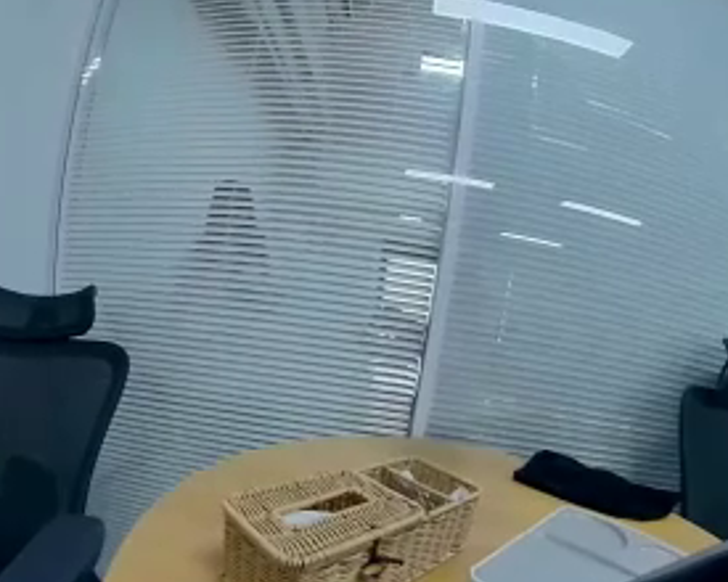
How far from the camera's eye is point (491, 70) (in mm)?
983

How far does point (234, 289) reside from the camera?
0.980m

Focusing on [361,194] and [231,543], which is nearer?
[231,543]

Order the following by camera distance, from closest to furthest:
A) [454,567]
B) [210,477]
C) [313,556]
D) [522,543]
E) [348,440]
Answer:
[313,556], [522,543], [454,567], [210,477], [348,440]

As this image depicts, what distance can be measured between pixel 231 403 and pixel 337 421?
11.01 inches

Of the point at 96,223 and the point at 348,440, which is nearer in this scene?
the point at 348,440

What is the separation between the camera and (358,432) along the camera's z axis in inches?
36.92

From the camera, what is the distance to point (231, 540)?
0.300 m

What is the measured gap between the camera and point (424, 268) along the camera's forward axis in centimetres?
96.0

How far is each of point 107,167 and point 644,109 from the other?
4.700 ft

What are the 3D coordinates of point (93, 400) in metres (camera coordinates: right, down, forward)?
(-0.553, 0.197, 0.697)

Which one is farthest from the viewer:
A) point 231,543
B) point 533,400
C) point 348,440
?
point 533,400

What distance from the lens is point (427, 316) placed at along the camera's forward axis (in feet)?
3.121

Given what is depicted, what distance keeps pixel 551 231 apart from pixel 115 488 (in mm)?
1392

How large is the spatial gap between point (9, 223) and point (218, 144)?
1.971 ft

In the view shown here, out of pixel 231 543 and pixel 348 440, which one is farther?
pixel 348 440

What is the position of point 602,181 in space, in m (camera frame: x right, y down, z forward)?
(0.585, -0.298, 0.951)

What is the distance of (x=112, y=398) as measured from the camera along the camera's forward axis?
2.345 ft

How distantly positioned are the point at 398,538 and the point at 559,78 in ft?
3.681

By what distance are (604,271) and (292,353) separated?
0.797m

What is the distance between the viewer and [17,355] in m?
0.699

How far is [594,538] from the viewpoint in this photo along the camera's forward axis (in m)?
0.349

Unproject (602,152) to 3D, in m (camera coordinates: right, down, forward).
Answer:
(0.589, -0.375, 0.956)
